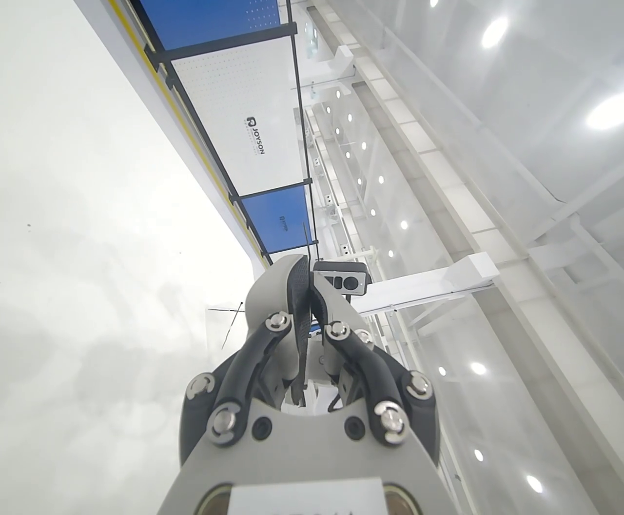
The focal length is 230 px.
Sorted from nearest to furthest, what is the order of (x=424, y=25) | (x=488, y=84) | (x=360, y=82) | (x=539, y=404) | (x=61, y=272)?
(x=61, y=272)
(x=539, y=404)
(x=488, y=84)
(x=424, y=25)
(x=360, y=82)

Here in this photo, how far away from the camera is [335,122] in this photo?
6.313 metres

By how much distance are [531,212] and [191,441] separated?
4.635 metres

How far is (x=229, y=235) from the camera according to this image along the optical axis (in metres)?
0.644

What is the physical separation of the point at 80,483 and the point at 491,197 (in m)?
4.987

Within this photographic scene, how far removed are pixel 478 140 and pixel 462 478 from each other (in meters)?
5.884

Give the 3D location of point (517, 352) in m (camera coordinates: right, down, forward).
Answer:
(2.985, 1.143, 3.104)

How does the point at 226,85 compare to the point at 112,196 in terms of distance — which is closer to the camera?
the point at 112,196

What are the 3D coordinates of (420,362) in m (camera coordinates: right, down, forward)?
(2.479, 2.005, 4.911)

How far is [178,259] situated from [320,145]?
713.5 cm

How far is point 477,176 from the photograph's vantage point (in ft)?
12.541

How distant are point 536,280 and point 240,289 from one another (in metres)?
4.263

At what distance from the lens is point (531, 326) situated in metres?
2.734

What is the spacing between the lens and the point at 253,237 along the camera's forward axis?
3.485m

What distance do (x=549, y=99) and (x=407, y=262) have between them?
3240 mm

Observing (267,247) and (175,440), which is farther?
(267,247)

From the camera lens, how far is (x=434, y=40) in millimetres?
3884

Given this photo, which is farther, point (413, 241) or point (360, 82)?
point (360, 82)

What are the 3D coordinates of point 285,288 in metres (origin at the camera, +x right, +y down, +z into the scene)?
(-0.012, 0.008, 0.105)

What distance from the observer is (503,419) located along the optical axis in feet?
10.622

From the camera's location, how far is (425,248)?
15.522 feet

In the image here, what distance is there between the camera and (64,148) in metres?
0.206

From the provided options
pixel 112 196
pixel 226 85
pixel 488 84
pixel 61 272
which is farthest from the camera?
pixel 488 84
